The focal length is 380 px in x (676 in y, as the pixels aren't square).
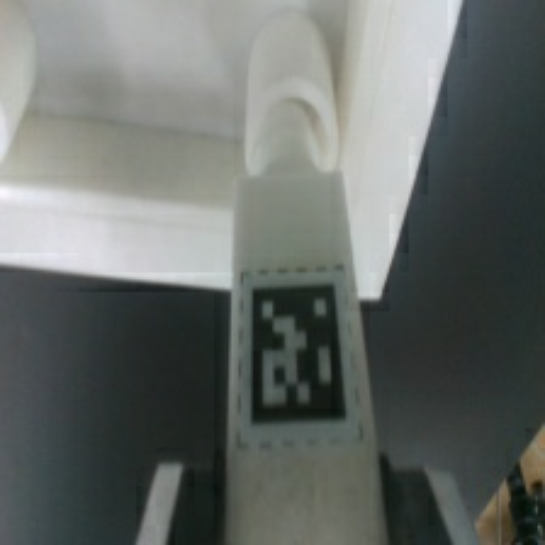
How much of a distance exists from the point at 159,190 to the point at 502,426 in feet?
0.85

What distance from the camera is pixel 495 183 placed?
0.18 m

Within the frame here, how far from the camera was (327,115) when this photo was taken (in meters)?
0.13

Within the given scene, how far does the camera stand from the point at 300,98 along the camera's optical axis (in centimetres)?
12.5

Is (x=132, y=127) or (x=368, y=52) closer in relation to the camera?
(x=368, y=52)

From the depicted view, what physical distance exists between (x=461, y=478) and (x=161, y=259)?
27.0 centimetres

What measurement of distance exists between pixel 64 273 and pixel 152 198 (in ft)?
0.30

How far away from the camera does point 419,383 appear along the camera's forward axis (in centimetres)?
25.5

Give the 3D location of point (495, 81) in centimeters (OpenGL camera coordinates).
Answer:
(9.0, 4.3, -15.8)

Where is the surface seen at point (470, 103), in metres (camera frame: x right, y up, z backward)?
(0.082, 0.039, -0.163)

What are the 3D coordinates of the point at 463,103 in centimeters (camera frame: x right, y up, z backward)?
(7.9, 3.9, -16.3)

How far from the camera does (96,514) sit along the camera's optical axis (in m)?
0.35

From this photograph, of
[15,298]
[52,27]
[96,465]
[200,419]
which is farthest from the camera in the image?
[96,465]

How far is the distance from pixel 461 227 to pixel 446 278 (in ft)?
0.07

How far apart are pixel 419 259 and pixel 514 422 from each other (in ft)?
0.45

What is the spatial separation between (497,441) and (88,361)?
291mm

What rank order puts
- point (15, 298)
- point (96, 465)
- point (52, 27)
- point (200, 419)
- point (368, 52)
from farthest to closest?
1. point (96, 465)
2. point (200, 419)
3. point (15, 298)
4. point (52, 27)
5. point (368, 52)

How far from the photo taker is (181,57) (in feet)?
0.50

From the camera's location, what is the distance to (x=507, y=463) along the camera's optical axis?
1.001 ft

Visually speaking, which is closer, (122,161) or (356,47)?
(356,47)

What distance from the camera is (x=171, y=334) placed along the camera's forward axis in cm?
23.3

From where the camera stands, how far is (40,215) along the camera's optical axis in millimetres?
153

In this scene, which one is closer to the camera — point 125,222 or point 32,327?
point 125,222
